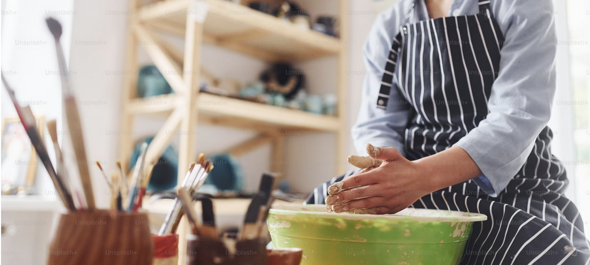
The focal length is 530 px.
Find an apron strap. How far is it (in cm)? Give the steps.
Location: (389, 74)
Edges: (380, 108), (400, 32)
Size in pixels = sqrt((400 - 380)^2 + (108 - 32)^2) = 79 px
Actual size: about 18.2 cm
Depth = focal length * actual size / size in pixels = 530 * 18.2 / 79 = 122.1 cm
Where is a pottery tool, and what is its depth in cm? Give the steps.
Location: (72, 116)
Edges: (50, 18), (91, 210)
Size in pixels = sqrt((91 - 50)^2 + (210 - 18)^2) = 196 px
Actual size: about 23.1 cm
Depth = focal length * actual size / size in pixels = 530 * 23.1 / 196 = 62.5 cm
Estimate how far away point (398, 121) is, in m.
1.239
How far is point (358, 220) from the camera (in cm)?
77.5
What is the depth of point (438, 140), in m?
1.129
